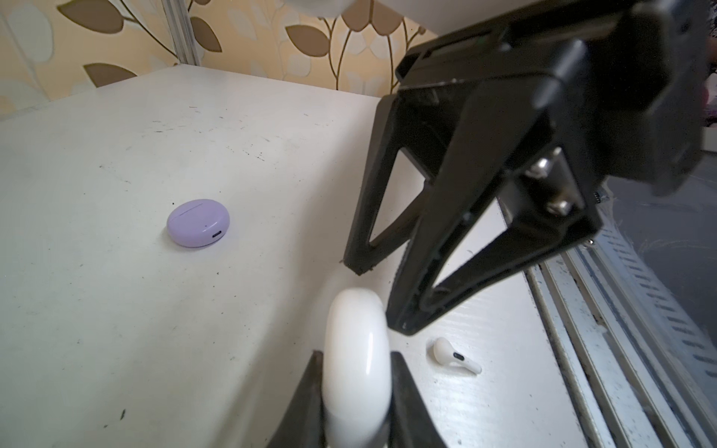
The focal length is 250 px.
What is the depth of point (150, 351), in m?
0.160
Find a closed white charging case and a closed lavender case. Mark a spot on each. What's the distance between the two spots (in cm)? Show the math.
Closed white charging case: at (357, 380), depth ~ 7.2 cm
Closed lavender case: at (198, 223), depth ~ 21.9 cm
Gap in the image plane ~ 14.6 cm
Depth gap = 21.9 - 7.2 = 14.7 cm
Distance = sqrt(gap in the image plane**2 + depth gap**2) = sqrt(14.6**2 + 14.7**2) = 20.7 cm
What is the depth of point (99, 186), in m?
0.268
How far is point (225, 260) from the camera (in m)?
0.217
